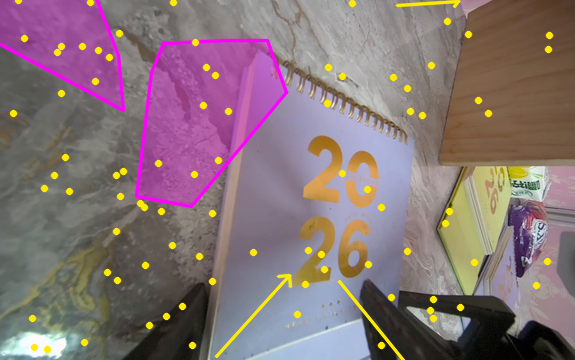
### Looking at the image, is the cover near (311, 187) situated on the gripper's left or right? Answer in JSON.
{"estimate": "right"}

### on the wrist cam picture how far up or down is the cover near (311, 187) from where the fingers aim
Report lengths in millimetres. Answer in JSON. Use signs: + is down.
{"down_mm": -31}

